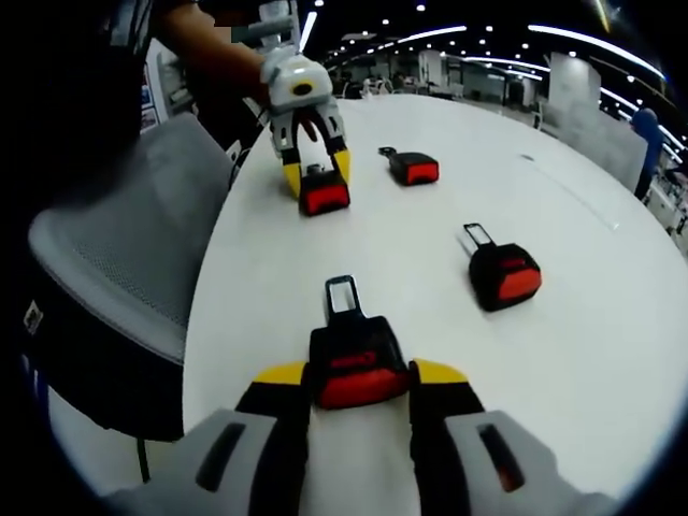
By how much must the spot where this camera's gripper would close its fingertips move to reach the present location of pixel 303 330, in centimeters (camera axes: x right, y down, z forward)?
(-3.7, -1.6, 2.3)

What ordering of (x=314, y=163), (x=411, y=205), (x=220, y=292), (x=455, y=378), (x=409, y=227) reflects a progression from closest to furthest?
(x=455, y=378) < (x=220, y=292) < (x=409, y=227) < (x=411, y=205) < (x=314, y=163)

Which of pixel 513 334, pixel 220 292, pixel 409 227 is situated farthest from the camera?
pixel 409 227

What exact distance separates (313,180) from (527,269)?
23.0 centimetres

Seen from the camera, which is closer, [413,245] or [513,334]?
[513,334]

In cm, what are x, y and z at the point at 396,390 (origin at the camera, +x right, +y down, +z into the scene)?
(2.3, 6.5, 10.2)

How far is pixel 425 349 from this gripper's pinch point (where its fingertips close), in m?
0.043

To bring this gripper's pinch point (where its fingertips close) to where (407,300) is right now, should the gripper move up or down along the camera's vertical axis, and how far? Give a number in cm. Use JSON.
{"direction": "up", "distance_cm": 3.6}

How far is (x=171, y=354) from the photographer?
5.46 inches

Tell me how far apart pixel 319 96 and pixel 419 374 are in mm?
296

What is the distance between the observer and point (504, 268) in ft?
0.413

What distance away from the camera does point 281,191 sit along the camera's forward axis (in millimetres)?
298

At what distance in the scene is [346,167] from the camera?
268mm

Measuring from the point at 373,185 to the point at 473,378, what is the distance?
24.3 cm

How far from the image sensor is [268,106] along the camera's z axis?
0.804 feet

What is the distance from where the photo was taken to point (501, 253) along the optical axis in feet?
0.452

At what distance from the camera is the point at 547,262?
0.526 ft

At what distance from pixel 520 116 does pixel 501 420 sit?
616.7 centimetres

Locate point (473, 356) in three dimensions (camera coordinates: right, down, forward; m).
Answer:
(0.077, 0.058, 0.120)

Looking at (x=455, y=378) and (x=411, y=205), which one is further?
(x=411, y=205)

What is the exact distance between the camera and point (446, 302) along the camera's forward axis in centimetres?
15.1

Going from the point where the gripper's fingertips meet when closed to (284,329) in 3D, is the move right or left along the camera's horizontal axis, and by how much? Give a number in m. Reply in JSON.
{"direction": "left", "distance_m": 0.052}

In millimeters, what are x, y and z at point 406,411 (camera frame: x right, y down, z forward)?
(30, 82, 105)

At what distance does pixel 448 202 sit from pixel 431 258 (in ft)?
0.320

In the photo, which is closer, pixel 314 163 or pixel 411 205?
pixel 411 205

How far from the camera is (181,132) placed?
0.256 meters

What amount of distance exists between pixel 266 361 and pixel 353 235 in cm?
13.4
